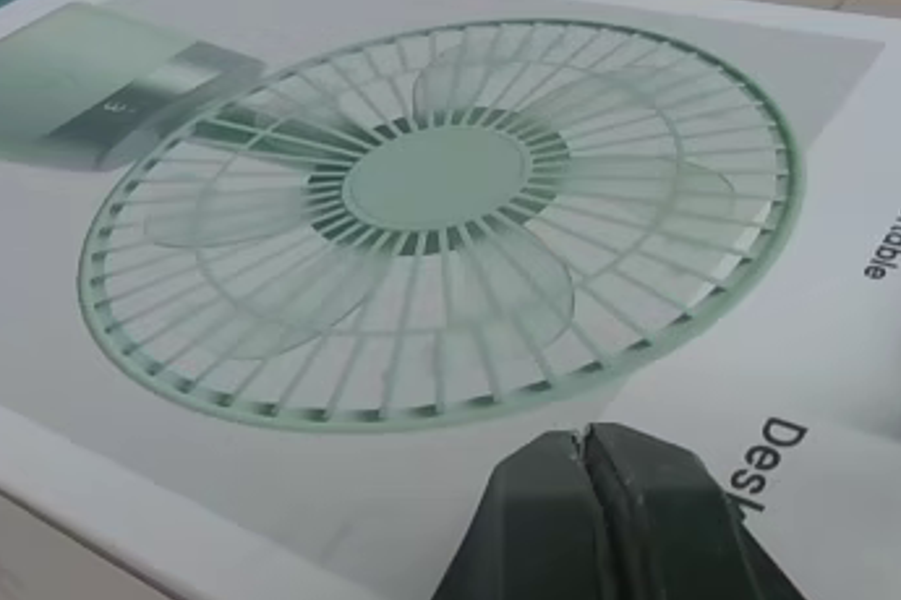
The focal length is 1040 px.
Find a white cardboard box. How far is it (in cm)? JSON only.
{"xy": [207, 520], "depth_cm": 11.3}
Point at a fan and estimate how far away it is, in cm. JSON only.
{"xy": [440, 225], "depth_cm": 15.2}
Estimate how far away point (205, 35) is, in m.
0.215
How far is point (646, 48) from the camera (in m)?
0.185
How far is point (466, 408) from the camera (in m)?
0.121
